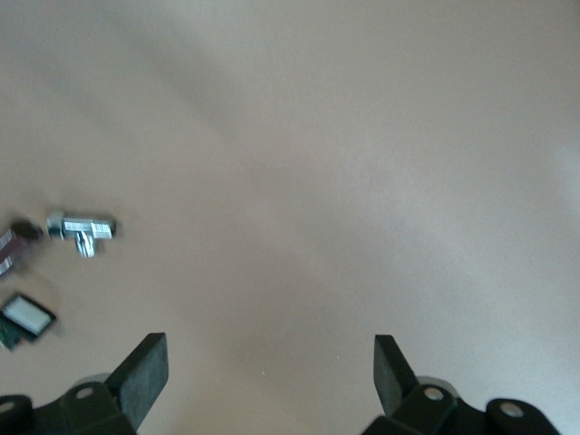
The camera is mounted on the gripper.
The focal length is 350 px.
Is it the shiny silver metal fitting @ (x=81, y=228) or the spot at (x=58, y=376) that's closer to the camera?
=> The shiny silver metal fitting @ (x=81, y=228).
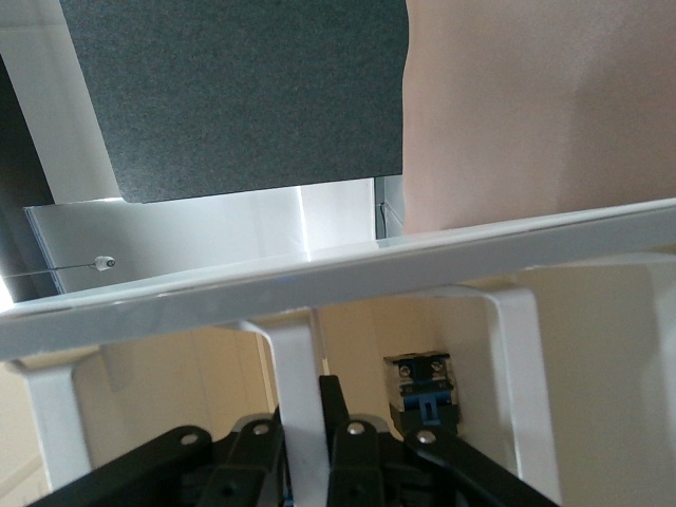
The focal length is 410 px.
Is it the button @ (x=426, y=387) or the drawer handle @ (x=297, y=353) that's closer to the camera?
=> The drawer handle.
